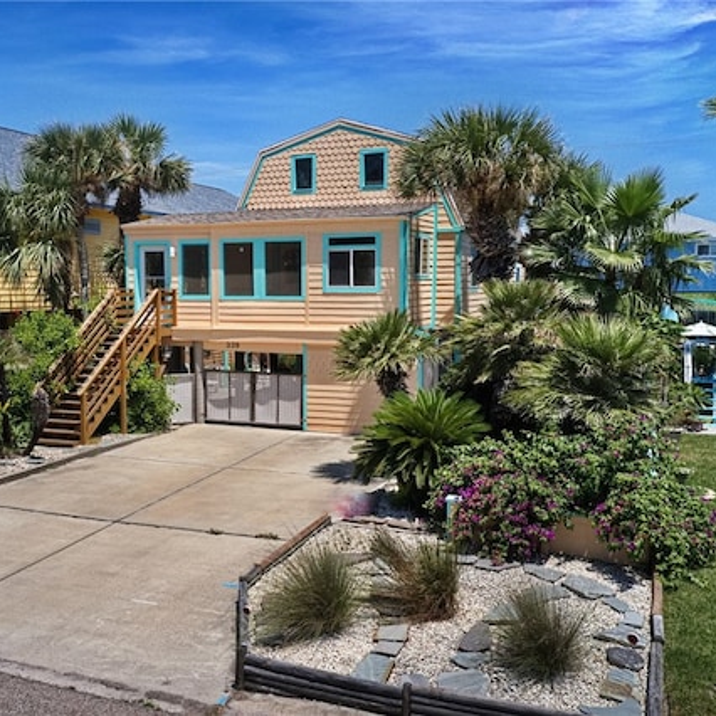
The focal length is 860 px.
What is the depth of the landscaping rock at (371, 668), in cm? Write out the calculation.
Edges: (357, 664), (391, 671)
Actual size ~ 29.3 cm
Apparent size = sqrt((391 - 357)**2 + (671 - 664)**2) = 35 px
Distance = focal length * actual size / apparent size = 860 * 29.3 / 35 = 719.9 cm
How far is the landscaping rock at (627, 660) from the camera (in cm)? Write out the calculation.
Edges: (606, 653), (644, 662)
Actual size ~ 32.9 cm
Apparent size = sqrt((644 - 606)**2 + (662 - 653)**2) = 39 px
Distance = focal length * actual size / apparent size = 860 * 32.9 / 39 = 725.5 cm
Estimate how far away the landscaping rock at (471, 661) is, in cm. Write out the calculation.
Edges: (451, 660), (486, 661)
Actual size ~ 29.7 cm
Apparent size = sqrt((486 - 451)**2 + (661 - 660)**2) = 35 px
Distance = focal length * actual size / apparent size = 860 * 29.7 / 35 = 729.8 cm
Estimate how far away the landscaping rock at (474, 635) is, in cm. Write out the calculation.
Edges: (459, 641), (492, 641)
Actual size ~ 28.9 cm
Apparent size = 492 - 459 = 33 px
Distance = focal length * actual size / apparent size = 860 * 28.9 / 33 = 753.2 cm
